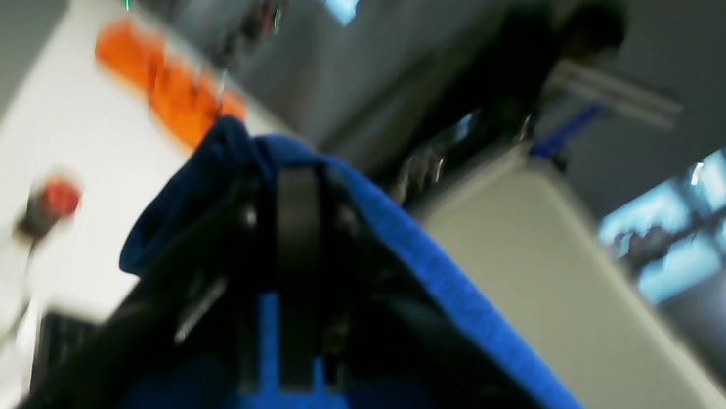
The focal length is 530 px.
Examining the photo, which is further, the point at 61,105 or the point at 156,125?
the point at 156,125

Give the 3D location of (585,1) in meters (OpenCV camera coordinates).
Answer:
(0.936, -0.866, 2.486)

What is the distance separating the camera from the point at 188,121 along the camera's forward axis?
3.045 feet

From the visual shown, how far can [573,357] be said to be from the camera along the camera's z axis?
2.596 ft

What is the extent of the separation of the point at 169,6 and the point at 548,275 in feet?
3.550

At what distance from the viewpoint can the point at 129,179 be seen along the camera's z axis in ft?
2.439

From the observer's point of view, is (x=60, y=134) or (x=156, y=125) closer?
(x=60, y=134)

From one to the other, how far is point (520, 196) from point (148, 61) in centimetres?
71.1

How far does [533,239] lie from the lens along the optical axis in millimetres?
940

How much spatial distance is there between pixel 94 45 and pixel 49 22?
0.262ft

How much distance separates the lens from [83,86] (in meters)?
0.801

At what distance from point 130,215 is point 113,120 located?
0.200m

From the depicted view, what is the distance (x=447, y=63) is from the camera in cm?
242.5

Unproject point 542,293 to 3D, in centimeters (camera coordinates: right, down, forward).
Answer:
(27.5, 14.0, 87.6)

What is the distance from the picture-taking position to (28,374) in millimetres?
459

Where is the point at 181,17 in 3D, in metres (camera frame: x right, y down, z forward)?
(-0.469, -0.480, 1.332)

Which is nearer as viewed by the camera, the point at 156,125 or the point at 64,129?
the point at 64,129

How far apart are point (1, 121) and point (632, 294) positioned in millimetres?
877

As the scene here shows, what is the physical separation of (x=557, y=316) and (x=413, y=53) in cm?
176.3

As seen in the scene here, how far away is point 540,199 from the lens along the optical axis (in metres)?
0.975

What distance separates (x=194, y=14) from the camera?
1340 mm
